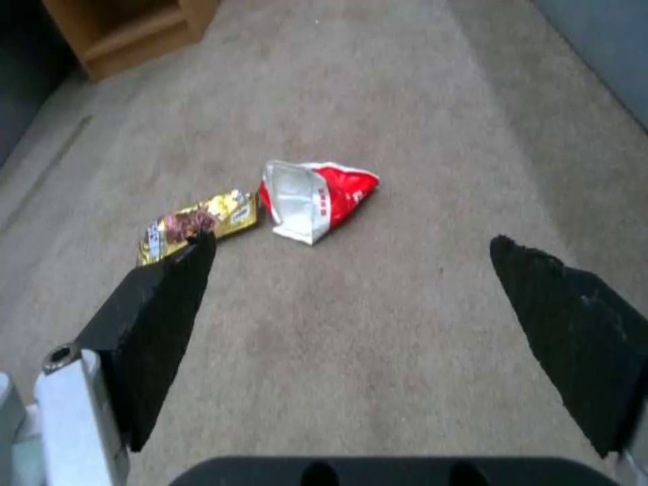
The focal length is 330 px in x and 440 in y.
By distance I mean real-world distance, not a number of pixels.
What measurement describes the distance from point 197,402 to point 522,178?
417mm

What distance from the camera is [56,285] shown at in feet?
1.78

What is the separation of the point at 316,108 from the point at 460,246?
13.84 inches

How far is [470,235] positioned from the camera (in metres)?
0.37

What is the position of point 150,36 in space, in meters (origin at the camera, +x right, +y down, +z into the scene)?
(-0.544, -0.486, 1.019)

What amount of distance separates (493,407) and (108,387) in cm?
28.9

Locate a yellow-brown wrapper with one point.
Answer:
[196, 225]

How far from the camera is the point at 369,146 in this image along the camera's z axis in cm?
50.4

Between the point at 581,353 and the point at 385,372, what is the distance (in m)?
0.24

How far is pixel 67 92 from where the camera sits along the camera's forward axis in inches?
44.76

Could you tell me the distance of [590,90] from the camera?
0.43 meters

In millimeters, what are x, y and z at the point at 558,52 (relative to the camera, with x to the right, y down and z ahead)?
(352, -218, 495)

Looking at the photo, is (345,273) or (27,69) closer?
(345,273)

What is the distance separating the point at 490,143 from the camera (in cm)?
43.6

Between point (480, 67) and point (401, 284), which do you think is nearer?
point (401, 284)

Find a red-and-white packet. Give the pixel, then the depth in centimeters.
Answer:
(318,200), 41.5 centimeters

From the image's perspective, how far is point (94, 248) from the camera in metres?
0.57

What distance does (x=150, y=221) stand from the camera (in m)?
0.56

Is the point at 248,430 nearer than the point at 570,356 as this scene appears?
No
